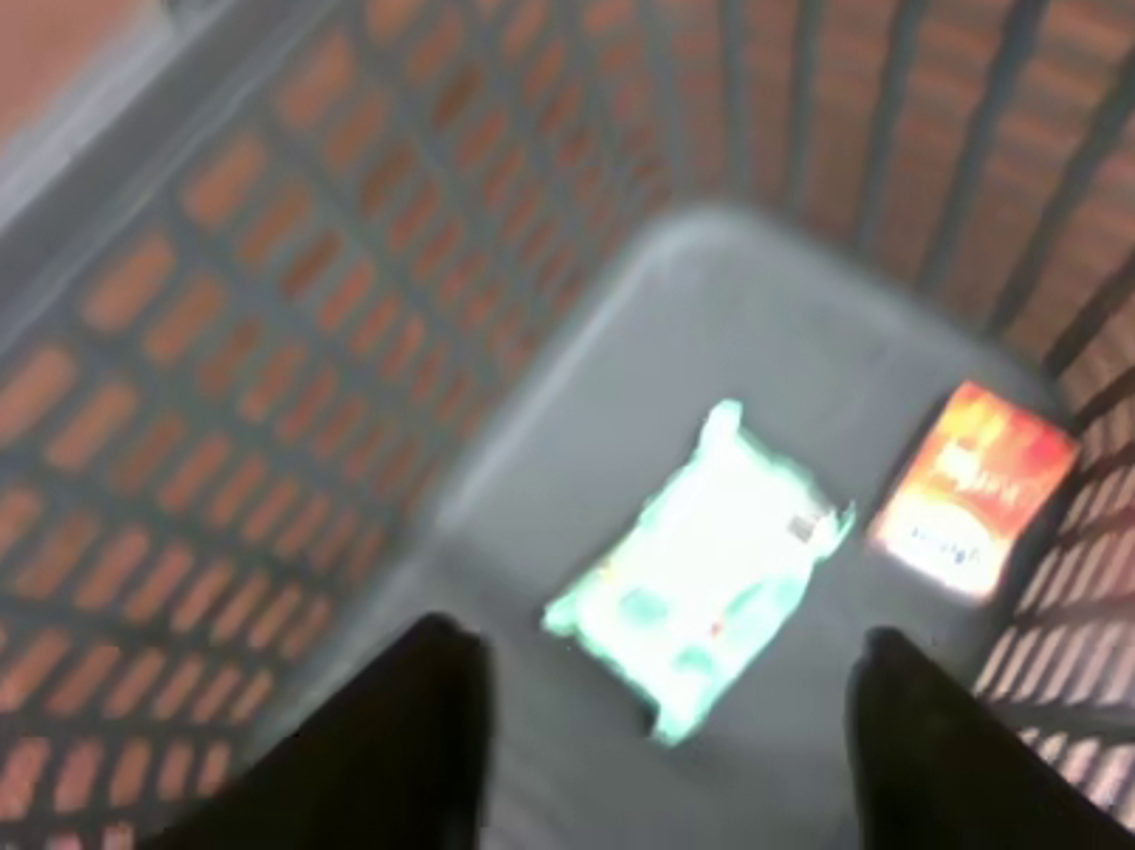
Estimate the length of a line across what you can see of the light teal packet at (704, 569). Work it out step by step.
Real span ≈ 11.5 cm
Opposite edges: (616, 674), (794, 462)
Span in the image = √((794 - 616)² + (674 - 462)²) = 277 px
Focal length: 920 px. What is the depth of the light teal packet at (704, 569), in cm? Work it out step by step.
Distance = focal length × real span / span in the image = 920 × 11.5 / 277 = 38.2 cm
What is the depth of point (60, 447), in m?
0.25
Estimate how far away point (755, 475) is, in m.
0.39
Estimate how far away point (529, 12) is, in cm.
31.5
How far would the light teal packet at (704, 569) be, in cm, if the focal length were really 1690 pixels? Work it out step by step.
Distance = focal length × real span / span in the image = 1690 × 11.5 / 277 = 70.2 cm
